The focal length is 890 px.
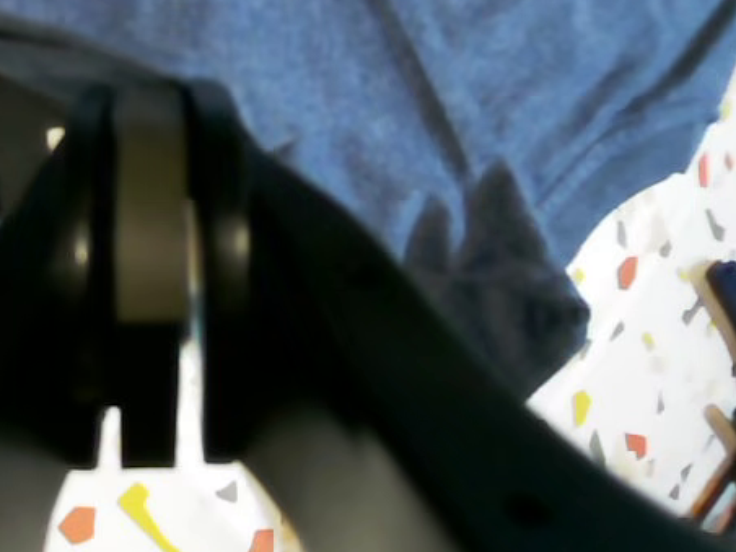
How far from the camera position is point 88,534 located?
0.21 meters

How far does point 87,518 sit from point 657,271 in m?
0.24

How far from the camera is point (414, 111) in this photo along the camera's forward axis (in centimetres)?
23.2

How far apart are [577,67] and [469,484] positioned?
0.27 metres

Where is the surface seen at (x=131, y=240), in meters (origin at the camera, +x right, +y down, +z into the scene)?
(-0.023, -0.003, 0.086)

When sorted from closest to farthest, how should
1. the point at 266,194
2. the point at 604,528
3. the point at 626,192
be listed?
1. the point at 604,528
2. the point at 266,194
3. the point at 626,192

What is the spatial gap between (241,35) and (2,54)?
2.21 inches

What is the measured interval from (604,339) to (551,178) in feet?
0.23

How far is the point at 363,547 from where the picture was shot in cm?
7.4

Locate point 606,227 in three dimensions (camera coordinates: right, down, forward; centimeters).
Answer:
(8.1, -1.9, 34.1)

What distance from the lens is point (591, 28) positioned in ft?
1.03

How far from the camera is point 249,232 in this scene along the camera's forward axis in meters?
0.09

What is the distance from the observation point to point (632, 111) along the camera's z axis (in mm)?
340

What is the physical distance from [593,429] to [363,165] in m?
0.17

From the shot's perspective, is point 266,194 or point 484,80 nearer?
point 266,194

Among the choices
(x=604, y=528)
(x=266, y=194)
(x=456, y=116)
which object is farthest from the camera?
(x=456, y=116)

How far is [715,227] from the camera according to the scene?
15.65 inches

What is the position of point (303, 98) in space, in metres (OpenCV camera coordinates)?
(-0.015, -0.042, 0.209)

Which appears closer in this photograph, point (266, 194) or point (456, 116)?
point (266, 194)

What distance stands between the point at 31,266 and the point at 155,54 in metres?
0.12

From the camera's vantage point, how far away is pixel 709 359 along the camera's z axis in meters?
0.41

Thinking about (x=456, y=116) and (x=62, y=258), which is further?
(x=456, y=116)

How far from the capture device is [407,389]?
0.232 ft
